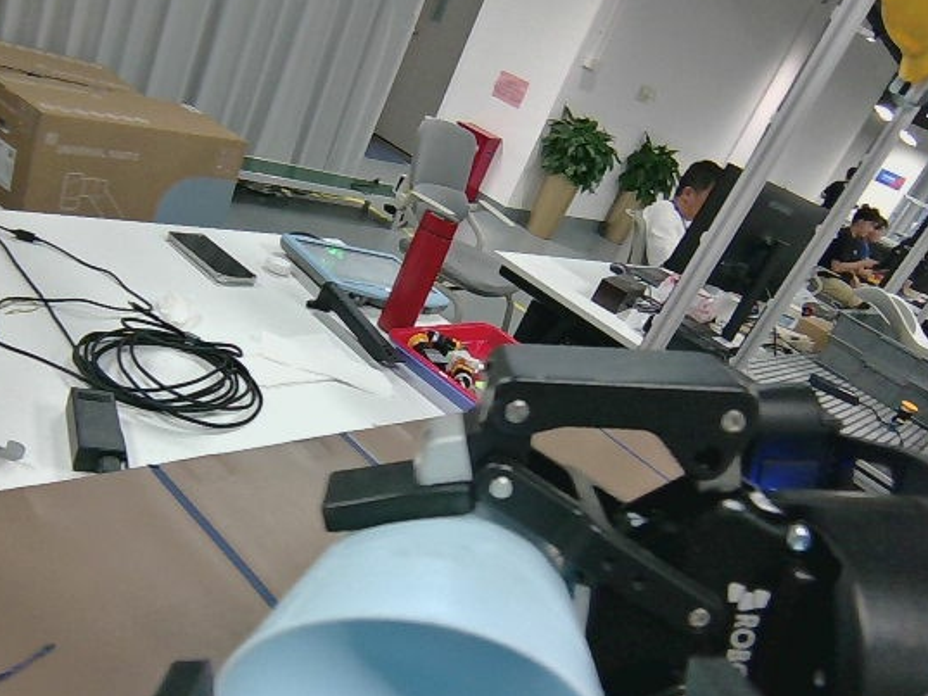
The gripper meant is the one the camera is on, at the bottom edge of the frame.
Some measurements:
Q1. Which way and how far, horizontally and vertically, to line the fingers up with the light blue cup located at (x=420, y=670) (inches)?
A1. 0.3 inches left / 0.1 inches up.

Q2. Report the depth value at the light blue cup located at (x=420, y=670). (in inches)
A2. 6.2 inches.

